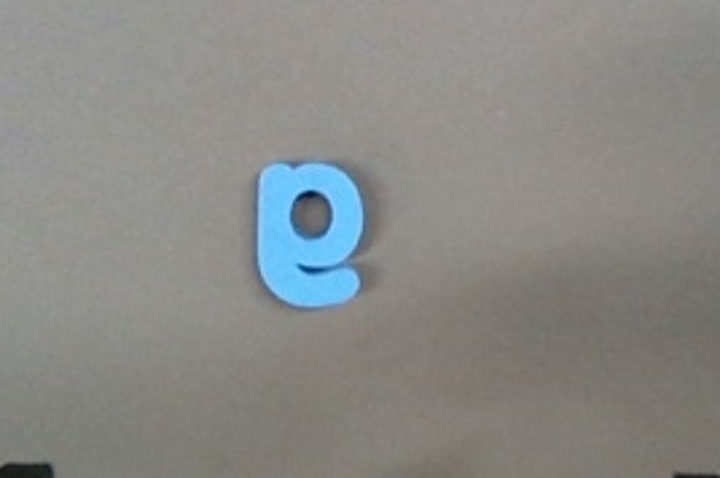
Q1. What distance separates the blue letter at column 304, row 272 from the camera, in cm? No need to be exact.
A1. 24 cm.

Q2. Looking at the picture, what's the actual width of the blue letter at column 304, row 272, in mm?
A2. 24 mm.

